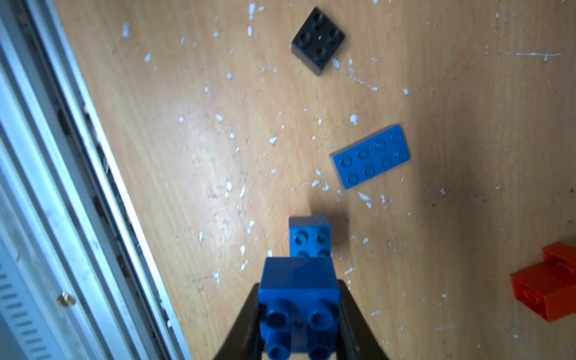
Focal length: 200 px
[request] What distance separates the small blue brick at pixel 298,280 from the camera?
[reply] About 7.6 cm
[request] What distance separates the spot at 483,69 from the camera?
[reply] About 18.3 cm
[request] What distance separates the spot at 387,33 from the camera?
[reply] About 17.6 cm
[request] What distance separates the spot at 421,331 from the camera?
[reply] About 23.9 cm
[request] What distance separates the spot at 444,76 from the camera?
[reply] About 18.4 cm
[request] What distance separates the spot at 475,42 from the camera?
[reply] About 17.9 cm
